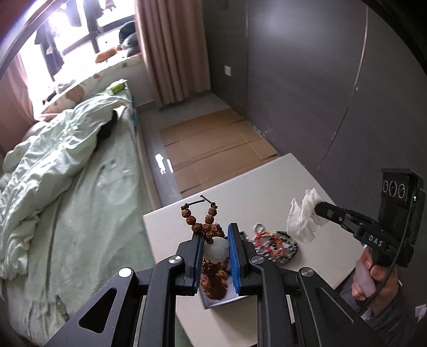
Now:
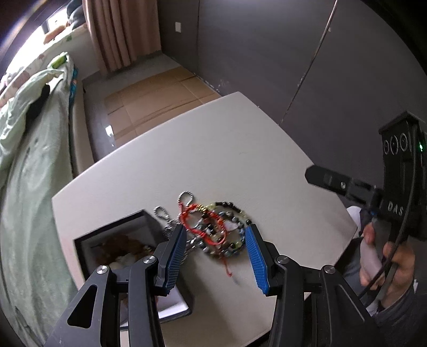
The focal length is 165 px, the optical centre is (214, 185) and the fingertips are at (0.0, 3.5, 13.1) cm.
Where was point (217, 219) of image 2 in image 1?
[278, 241]
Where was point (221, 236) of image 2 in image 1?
[280, 250]
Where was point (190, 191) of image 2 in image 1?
[261, 223]
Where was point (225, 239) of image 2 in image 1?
[282, 253]
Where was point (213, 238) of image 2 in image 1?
[275, 252]
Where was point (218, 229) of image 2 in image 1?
[278, 247]
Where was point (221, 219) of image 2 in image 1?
[280, 241]
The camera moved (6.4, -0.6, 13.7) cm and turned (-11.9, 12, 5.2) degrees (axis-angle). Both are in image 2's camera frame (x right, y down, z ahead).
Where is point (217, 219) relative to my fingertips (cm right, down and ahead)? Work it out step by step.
In image 1: (278, 241)
Lens distortion: too large to triangulate
Depth by eye ≈ 19.4 cm
Right of the camera = (x - centre x) × depth / focal length = (217 - 214) × 19.4 / 165 = 0.4 cm
Down from the camera = (y - centre y) × depth / focal length = (219 - 185) × 19.4 / 165 = 4.0 cm
From the fingertips = (right, down, depth) - fingertips = (0.4, 4.0, 19.4) - (0.0, 3.5, 13.1) = (0.4, 0.5, 6.3) cm
Would the fingertips close on that exact spot? no
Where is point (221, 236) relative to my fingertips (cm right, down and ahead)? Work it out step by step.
In image 1: (280, 250)
Lens distortion: too large to triangulate
Depth by eye ≈ 19.2 cm
Right of the camera ≈ 0.9 cm
Down from the camera ≈ 6.1 cm
From the fingertips = (right, down, depth) - fingertips = (0.9, 6.1, 19.2) - (0.0, 3.5, 13.1) = (0.9, 2.6, 6.1) cm
Would the fingertips close on that exact spot? no
